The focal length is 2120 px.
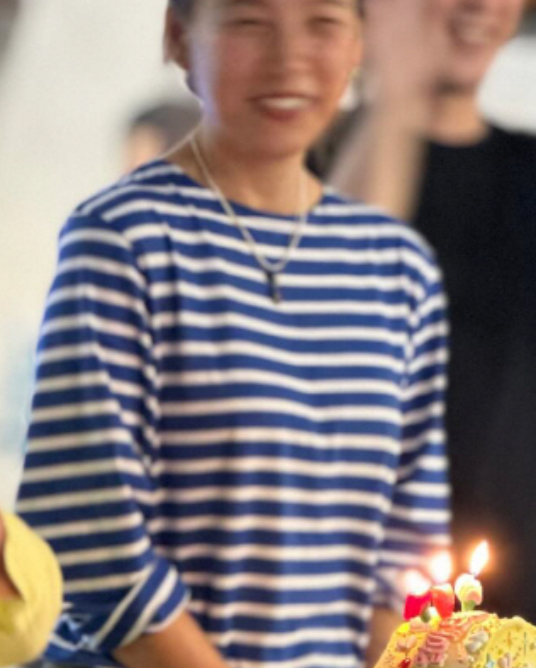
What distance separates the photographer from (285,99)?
2.08 meters

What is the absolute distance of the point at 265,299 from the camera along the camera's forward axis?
2.08 metres

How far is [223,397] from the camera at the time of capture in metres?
2.03

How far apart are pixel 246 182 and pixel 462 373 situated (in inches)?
25.3

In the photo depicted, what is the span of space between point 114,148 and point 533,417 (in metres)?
2.01

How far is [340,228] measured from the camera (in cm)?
215

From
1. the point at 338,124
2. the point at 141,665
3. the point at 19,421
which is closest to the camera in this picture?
the point at 141,665

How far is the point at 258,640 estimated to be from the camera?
2.04 meters

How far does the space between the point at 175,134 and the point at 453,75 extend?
1470 millimetres

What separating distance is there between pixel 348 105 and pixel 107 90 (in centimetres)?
200

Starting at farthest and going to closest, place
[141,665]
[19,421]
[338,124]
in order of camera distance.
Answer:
1. [19,421]
2. [338,124]
3. [141,665]

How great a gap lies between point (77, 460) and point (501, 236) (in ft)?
2.80

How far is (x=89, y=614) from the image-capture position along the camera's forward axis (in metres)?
2.01

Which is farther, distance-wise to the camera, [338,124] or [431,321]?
[338,124]

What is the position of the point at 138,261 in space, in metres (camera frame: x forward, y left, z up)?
(2.02, 0.12, 0.07)

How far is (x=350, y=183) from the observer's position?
8.73ft

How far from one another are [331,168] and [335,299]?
52 cm

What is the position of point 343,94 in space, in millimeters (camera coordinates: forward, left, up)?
(2154, -76, 242)

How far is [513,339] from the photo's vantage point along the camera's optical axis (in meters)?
2.64

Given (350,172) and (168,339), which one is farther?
(350,172)

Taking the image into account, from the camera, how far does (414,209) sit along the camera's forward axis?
2.71m

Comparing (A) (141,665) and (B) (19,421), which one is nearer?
(A) (141,665)

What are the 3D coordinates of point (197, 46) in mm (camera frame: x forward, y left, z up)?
(2115, 70, 286)
